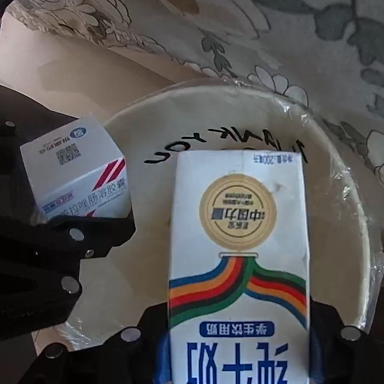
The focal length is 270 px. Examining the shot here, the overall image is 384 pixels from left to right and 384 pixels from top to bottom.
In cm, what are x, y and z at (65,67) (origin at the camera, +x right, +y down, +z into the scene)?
(-40.4, -38.8, 69.6)

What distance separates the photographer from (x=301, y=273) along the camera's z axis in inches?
3.16

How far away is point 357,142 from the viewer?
0.433 feet

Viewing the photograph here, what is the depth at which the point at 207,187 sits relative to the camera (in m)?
0.10

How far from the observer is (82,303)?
0.644ft

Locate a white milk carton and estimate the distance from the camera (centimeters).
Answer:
(237,282), 8.2 centimeters

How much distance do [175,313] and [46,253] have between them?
0.169 ft

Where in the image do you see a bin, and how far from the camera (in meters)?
(340, 224), 0.152 meters

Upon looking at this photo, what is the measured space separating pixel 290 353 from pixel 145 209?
0.27 meters

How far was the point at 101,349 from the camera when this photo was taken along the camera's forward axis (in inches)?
2.69

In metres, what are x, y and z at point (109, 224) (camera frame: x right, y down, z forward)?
(-0.041, 0.015, 0.125)

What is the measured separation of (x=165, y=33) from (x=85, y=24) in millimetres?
126

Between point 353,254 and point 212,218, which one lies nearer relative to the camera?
point 212,218

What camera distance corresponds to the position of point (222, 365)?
7.3 cm

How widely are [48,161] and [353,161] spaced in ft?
0.57

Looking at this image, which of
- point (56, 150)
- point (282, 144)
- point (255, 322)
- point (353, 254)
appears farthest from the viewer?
point (282, 144)

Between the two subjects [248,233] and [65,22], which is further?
[65,22]

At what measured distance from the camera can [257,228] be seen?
0.09 metres

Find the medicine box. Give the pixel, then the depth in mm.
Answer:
[77,169], 104 mm

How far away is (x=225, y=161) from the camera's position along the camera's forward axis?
97 mm
